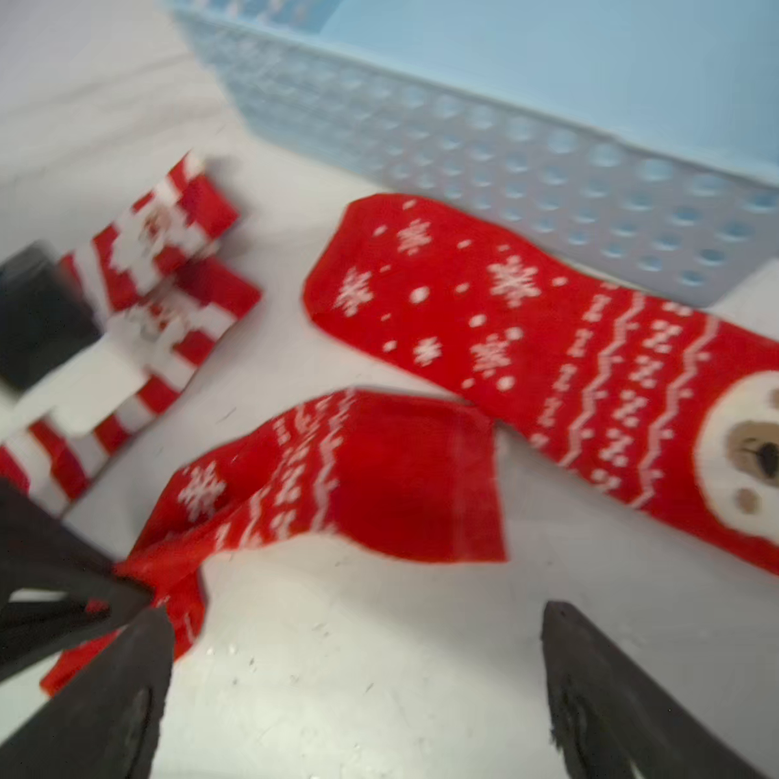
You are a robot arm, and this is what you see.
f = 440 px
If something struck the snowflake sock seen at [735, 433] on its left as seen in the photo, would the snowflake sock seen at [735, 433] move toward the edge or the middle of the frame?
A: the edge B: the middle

A: the edge

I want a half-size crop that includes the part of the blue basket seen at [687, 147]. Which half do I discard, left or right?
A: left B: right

A: left

